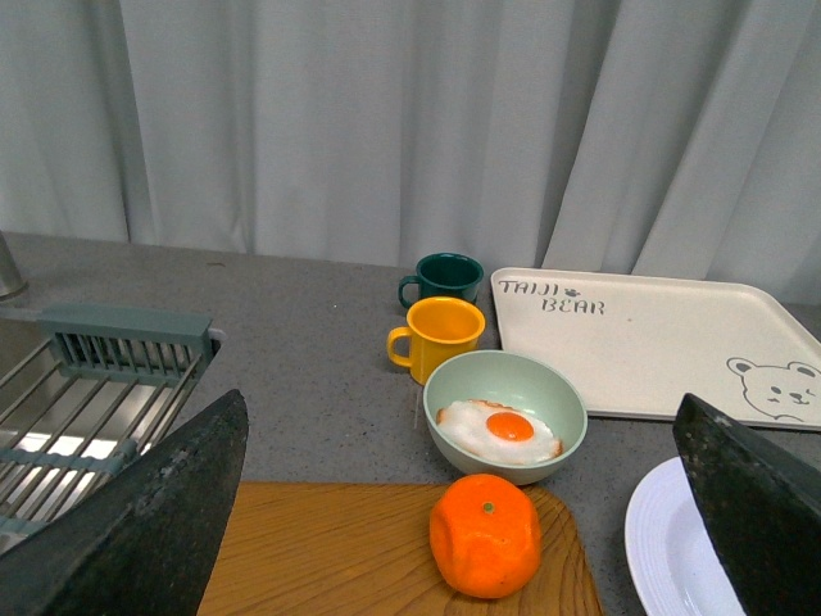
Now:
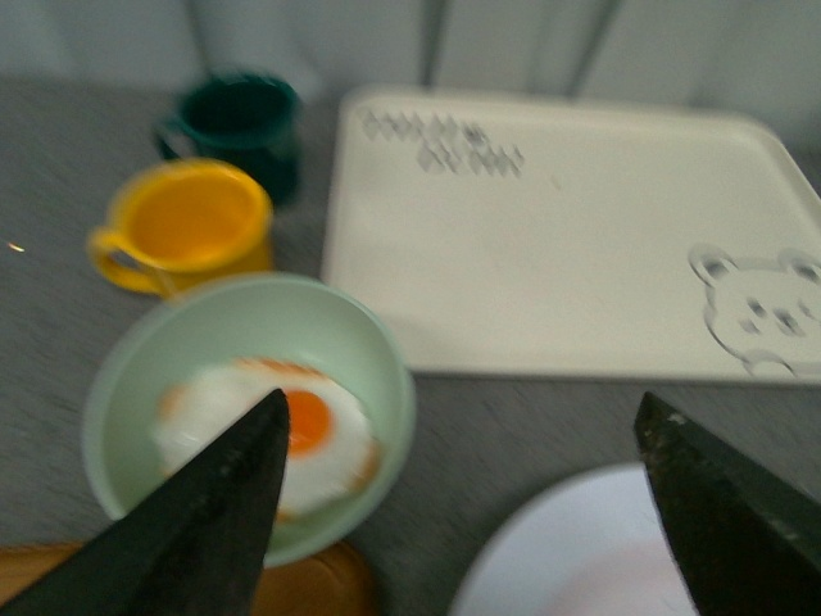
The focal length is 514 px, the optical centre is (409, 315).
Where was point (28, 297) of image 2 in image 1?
[334, 372]
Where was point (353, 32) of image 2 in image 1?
[497, 235]
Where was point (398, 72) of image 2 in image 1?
[521, 256]
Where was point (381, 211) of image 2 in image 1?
[524, 333]
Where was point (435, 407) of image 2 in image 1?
hidden
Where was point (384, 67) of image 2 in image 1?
[513, 254]
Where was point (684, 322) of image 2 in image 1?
[727, 395]
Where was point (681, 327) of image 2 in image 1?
[726, 398]
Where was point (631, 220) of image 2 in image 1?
[681, 340]
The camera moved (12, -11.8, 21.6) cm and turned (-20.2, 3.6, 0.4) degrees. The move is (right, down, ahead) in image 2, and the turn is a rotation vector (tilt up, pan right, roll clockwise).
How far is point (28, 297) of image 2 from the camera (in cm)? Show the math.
Match in image 1: (334, 372)
Lens distortion: small
With the camera's turn undone = (334, 372) rotated by (20.2, -3.6, -0.4) degrees = (298, 188)
Disparity in x = 298 - 28 = 270 px
Pixels from centre = 298 - 409 = -111 px
Depth = (focal length * move right - pixels from centre * move ahead) / disparity = (514 * 12 - (-111) * 21.6) / 270 = (6168 - (-2397.6)) / 270 = 8565.6 / 270 = 31.7 cm
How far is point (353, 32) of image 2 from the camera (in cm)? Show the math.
Match in image 1: (497, 235)
Lens distortion: small
With the camera's turn undone = (497, 235) rotated by (20.2, -3.6, -0.4) degrees = (472, 31)
Disparity in x = 472 - 353 = 119 px
Pixels from centre = 472 - 409 = 63 px
Depth = (focal length * move right - pixels from centre * move ahead) / disparity = (514 * 12 - 63 * 21.6) / 119 = (6168 - 1360.8) / 119 = 4807.2 / 119 = 40.4 cm
